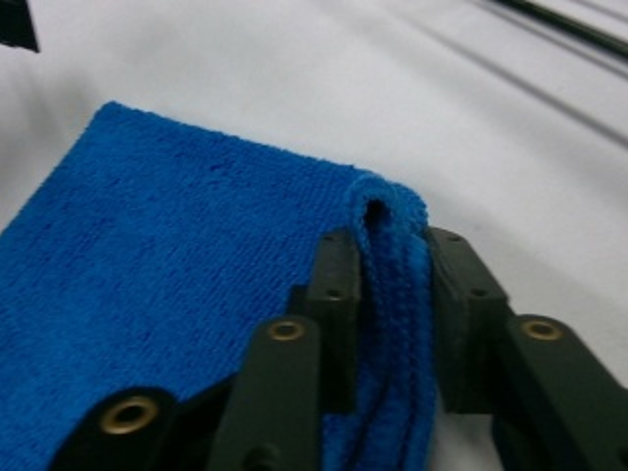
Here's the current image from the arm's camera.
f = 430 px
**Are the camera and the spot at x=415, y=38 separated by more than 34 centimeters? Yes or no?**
no

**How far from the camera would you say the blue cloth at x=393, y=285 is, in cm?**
8.9 centimeters

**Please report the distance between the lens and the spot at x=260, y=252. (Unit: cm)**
10.9 centimeters

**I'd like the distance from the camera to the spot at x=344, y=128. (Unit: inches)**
5.8 inches

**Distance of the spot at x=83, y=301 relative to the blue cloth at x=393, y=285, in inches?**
3.5 inches

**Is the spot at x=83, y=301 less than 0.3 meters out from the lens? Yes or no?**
yes

